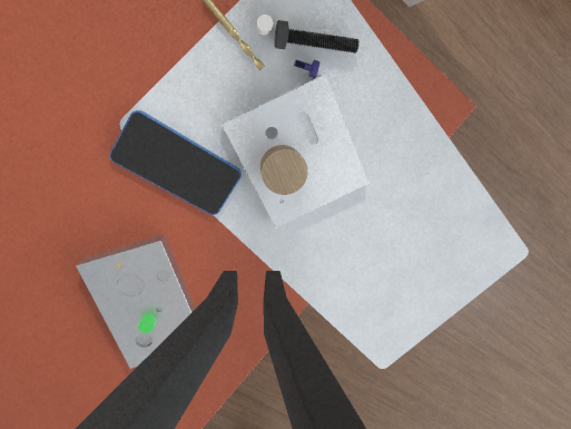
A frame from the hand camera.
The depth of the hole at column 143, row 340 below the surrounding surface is 0.005 m.
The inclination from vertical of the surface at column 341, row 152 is 90 deg.
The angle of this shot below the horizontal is 68 deg.
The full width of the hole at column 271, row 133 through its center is 0.015 m.
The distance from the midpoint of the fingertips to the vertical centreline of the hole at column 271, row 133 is 0.033 m.
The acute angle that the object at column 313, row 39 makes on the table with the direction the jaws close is 6 deg.
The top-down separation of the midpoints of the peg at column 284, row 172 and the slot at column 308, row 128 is 0.056 m.
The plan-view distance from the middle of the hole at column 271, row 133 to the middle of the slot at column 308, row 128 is 0.044 m.
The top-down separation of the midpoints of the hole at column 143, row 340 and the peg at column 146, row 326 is 0.032 m.
